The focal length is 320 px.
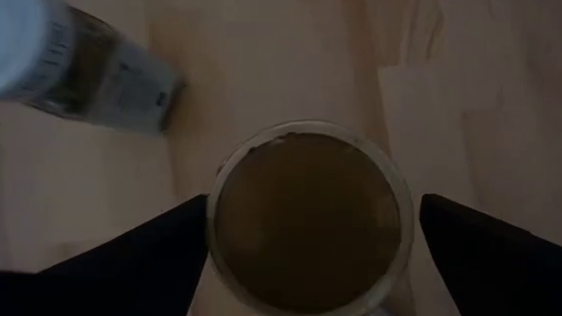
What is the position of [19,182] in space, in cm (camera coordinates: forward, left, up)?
(21.2, 17.0, -1.6)

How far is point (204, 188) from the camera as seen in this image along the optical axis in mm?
203

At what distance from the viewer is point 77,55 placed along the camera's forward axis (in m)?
0.114

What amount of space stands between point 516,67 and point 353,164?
17.1cm

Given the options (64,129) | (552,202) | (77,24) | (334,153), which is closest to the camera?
(334,153)

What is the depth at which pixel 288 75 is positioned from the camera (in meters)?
0.201

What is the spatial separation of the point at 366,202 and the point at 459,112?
5.55 inches

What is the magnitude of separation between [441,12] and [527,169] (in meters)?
0.110

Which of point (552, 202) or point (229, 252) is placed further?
point (552, 202)

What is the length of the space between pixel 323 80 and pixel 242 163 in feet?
0.413

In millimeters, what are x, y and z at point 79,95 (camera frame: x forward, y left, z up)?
(124, 77, 24)

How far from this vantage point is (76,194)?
0.687ft

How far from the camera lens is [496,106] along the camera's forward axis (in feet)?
0.625

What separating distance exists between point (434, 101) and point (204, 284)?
0.183 metres

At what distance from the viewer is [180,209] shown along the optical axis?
9.1cm

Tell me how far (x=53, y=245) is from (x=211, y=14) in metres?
0.180

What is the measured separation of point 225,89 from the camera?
0.203m

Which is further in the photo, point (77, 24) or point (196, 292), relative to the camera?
point (196, 292)

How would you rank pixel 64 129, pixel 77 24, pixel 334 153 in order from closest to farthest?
1. pixel 334 153
2. pixel 77 24
3. pixel 64 129

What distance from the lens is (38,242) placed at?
0.691ft

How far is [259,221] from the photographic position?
0.296ft

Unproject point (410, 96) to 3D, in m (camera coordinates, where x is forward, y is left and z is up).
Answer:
(0.195, -0.080, 0.038)

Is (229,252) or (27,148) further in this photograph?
(27,148)
